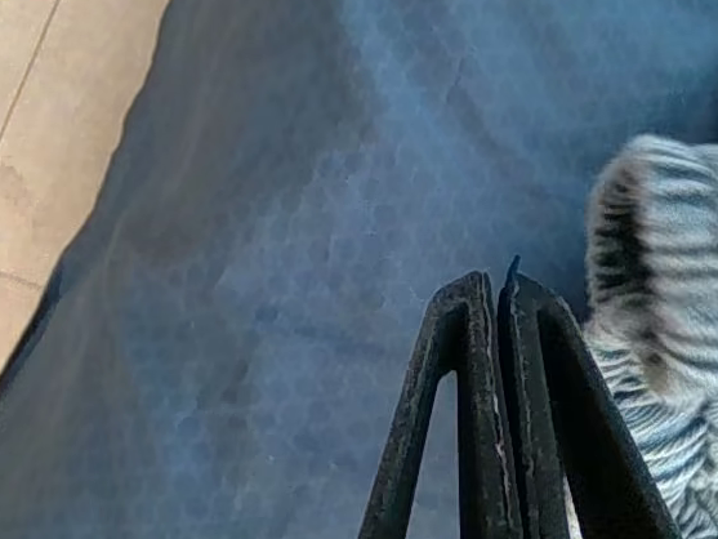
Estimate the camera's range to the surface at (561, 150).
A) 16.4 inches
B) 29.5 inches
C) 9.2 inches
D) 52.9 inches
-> C)
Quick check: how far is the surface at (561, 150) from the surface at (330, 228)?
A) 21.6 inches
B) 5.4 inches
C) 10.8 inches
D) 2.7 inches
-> D)
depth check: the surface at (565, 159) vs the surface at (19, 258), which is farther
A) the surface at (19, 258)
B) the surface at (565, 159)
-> A)
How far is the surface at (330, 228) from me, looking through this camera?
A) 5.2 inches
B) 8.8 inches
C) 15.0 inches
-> B)
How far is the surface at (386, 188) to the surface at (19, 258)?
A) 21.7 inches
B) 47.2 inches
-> A)
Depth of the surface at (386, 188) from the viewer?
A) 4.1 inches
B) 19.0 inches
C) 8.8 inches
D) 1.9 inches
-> C)
